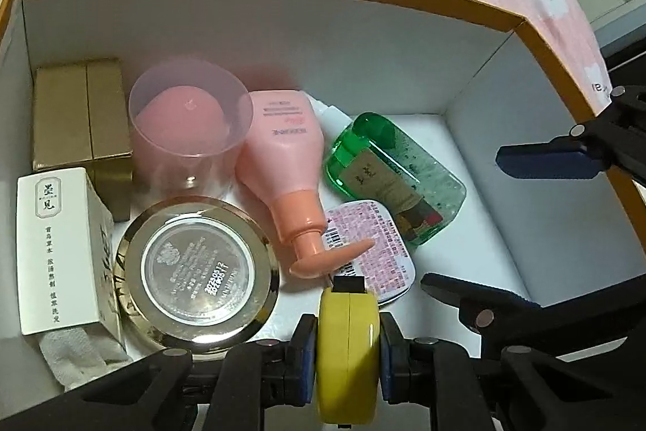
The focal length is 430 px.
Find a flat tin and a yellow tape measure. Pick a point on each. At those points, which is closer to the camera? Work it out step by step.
Flat tin: pixel (372, 255), depth: about 22.9 cm
Yellow tape measure: pixel (346, 350), depth: about 13.0 cm
Compare the depths: 13.0 < 22.9
Closer to the camera: yellow tape measure
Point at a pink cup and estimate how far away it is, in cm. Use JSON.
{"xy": [187, 127], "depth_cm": 18.2}
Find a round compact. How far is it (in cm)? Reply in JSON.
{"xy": [198, 278], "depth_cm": 17.4}
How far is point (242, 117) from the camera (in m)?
0.195
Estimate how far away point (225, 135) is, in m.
0.194
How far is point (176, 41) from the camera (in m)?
0.177
